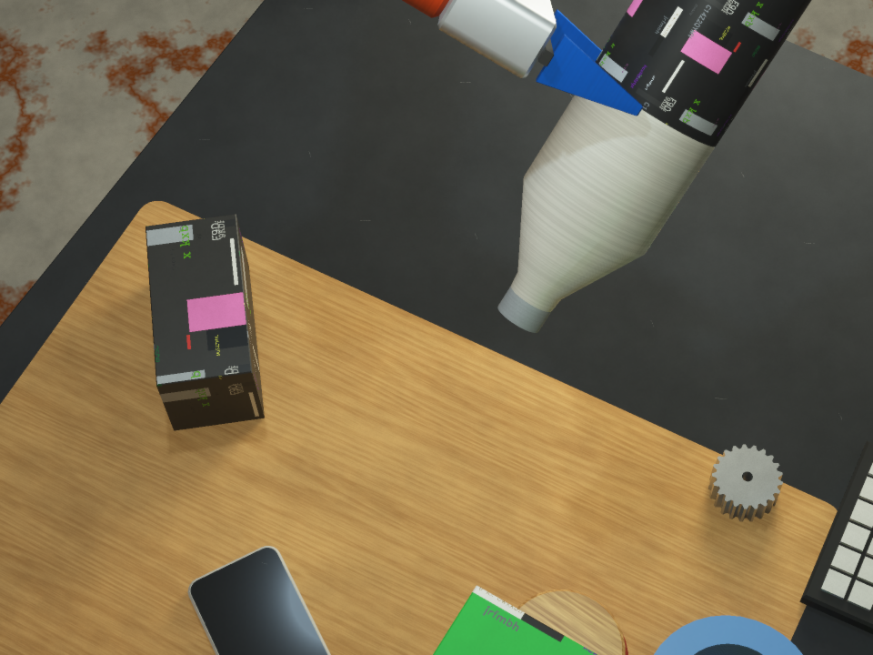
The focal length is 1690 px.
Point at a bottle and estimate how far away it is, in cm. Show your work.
Position in the image: (644, 156)
Opposite edges: (570, 101), (692, 181)
Size in pixels = √((692 − 570)² + (181 − 101)²) = 146 px
True size ≈ 8.7 cm
Depth = focal length × true size / size in pixels = 1690 × 8.7 / 146 = 100.7 cm
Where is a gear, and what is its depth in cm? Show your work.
Position in the image: (745, 483)
Opposite edges: (733, 518), (756, 449)
Size in pixels = √((756 − 733)² + (518 − 449)²) = 73 px
True size ≈ 5.1 cm
Depth = focal length × true size / size in pixels = 1690 × 5.1 / 73 = 118.1 cm
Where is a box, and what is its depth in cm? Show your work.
Position in the image: (203, 323)
Opposite edges: (191, 220), (213, 425)
Size in pixels = √((213 − 191)² + (425 − 220)²) = 206 px
True size ≈ 15.0 cm
Depth = focal length × true size / size in pixels = 1690 × 15.0 / 206 = 123.1 cm
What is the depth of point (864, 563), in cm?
116.0
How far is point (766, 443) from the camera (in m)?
1.224
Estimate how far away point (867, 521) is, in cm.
117.5
